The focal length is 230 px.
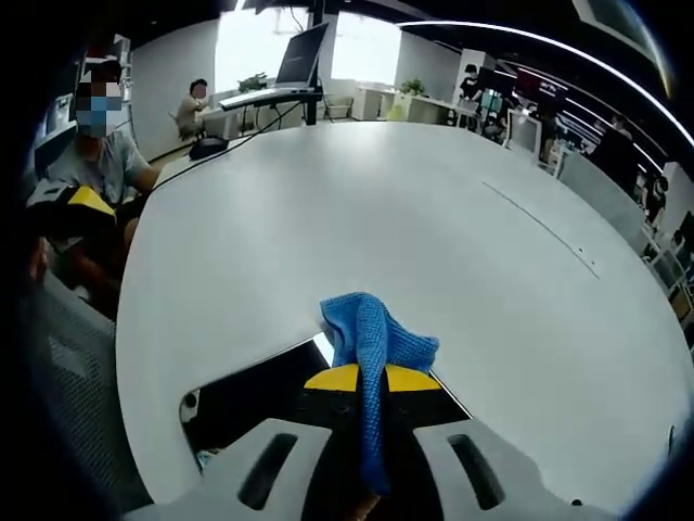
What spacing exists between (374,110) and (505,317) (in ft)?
14.968

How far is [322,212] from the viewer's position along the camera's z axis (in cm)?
24.3

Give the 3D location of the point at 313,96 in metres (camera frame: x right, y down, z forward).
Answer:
(-0.167, -0.598, 0.644)

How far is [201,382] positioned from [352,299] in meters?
0.117

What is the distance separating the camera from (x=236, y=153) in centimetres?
38.4

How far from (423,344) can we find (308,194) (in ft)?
0.731

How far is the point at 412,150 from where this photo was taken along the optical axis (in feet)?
1.478

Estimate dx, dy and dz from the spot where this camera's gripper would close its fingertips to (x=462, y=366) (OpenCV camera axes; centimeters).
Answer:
(5.9, 1.5, 0.7)

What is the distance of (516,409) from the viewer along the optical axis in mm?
107

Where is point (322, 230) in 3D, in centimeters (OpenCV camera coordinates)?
(-3.7, -3.2, 22.2)

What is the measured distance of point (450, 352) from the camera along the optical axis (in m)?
0.142

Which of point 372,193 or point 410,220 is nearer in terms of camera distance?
point 410,220

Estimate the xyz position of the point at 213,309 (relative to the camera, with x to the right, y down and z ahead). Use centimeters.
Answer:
(-11.3, 3.6, 14.7)

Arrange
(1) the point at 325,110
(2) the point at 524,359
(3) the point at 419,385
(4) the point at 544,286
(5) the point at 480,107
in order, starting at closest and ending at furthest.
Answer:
1. (3) the point at 419,385
2. (2) the point at 524,359
3. (4) the point at 544,286
4. (5) the point at 480,107
5. (1) the point at 325,110

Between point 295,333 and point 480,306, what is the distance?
0.148 metres

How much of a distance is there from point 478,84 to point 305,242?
4.531m

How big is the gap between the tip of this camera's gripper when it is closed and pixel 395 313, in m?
0.042

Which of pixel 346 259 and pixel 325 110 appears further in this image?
pixel 325 110

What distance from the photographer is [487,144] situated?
0.705 m

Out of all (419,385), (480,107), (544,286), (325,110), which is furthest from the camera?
(325,110)

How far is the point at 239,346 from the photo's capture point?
13.0cm

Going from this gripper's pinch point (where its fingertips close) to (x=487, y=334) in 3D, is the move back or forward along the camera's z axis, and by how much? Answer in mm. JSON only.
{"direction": "forward", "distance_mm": 24}

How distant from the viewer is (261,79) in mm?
1773

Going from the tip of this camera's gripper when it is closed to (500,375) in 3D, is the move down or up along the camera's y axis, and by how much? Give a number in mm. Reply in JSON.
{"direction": "down", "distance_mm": 25}

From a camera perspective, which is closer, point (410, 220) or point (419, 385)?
point (419, 385)

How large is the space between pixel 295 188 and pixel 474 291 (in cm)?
24.3

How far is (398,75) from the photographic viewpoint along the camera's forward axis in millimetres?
3588
